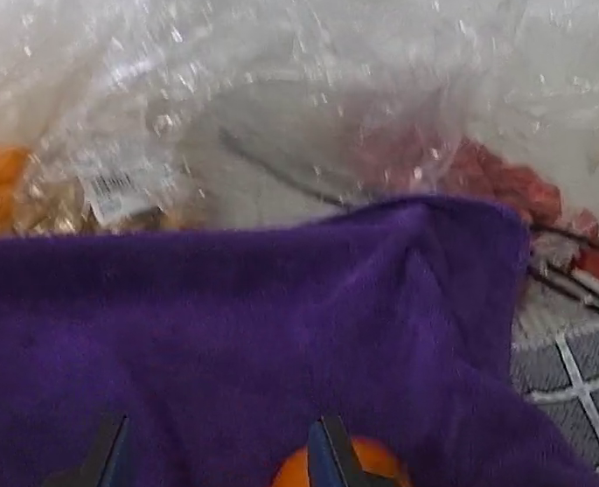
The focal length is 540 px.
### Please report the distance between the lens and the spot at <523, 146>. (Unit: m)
0.306

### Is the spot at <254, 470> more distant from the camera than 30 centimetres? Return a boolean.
False

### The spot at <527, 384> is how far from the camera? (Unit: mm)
207

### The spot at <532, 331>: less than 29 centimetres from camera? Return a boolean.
True

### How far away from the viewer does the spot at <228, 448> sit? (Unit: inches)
6.8

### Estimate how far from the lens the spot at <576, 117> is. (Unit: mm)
302

